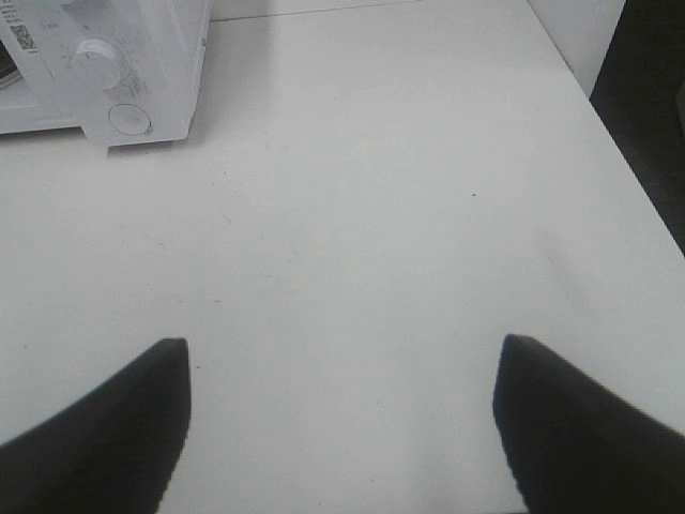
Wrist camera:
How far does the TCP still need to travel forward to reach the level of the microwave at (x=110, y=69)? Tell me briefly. Close to 0.354 m.
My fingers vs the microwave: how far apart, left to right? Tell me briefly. 0.178 m left, roughly.
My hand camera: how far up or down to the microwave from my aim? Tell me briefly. Just 0.043 m up.
